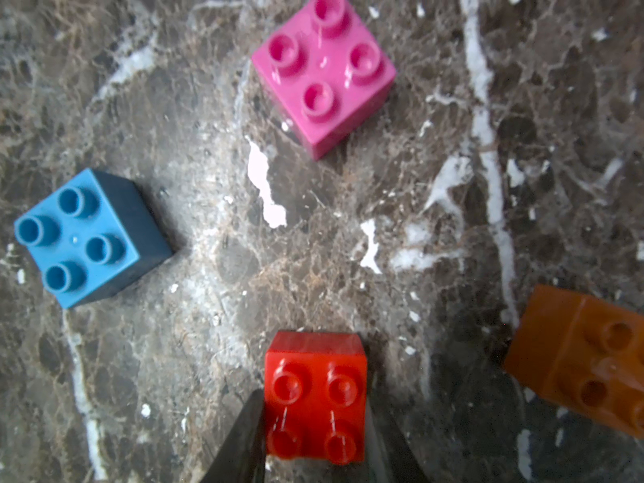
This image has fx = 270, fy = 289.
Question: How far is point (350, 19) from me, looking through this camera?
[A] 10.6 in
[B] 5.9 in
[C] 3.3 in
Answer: C

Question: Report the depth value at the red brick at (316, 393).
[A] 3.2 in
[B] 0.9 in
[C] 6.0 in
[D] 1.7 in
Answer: A

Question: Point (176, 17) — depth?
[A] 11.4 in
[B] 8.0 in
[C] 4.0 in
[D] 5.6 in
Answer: C

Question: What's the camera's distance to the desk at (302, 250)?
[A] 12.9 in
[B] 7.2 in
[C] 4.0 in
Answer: C

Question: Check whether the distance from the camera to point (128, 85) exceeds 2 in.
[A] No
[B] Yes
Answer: B

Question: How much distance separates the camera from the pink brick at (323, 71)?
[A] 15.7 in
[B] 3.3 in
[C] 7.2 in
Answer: B

